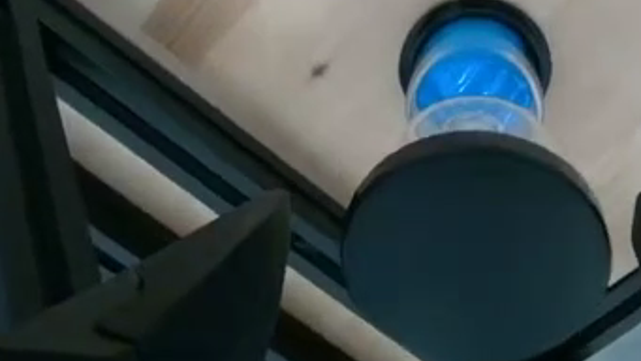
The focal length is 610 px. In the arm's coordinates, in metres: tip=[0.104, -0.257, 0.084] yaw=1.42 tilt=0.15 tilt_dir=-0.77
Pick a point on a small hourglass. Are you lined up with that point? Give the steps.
Small hourglass: pixel (474, 87)
Where the gripper would land: (459, 212)
Error right in the picture ≈ 0.003 m
Error up in the picture ≈ -0.004 m
Picture right, in the arm's axes = (cos(yaw), sin(yaw)) = (cos(1.42), sin(1.42)) = (0.150, 0.989)
Picture up, in the arm's axes = (-sin(yaw), cos(yaw)) = (-0.989, 0.150)
Move = error right × picture right + error up × picture up = 0.003 × (0.150, 0.989) + (-0.004) × (-0.989, 0.150) = (0.004, 0.002) m
Goal = tip + move = (0.104, -0.257) + (0.004, 0.002) = (0.108, -0.255) m
Length of the move = √(0.004² + 0.002²) = 0.004 m
Lined up (within 0.02 m)? 0.004 < 0.02, so yes
